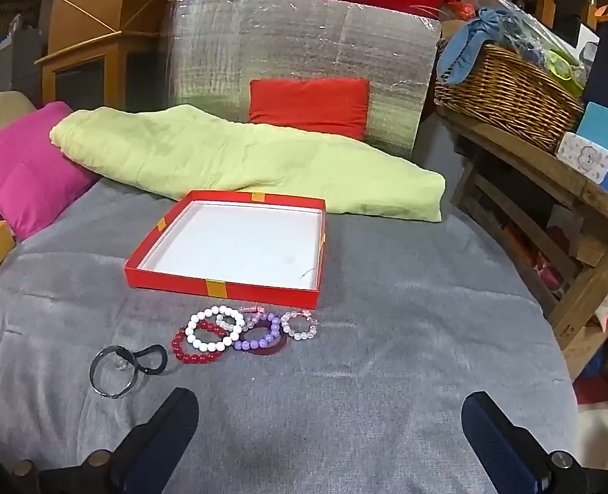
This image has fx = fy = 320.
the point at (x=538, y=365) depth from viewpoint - 13.4 inches
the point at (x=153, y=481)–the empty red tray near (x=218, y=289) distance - 12.8 inches
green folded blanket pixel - (x=240, y=161)
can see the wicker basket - yep
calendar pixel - not found
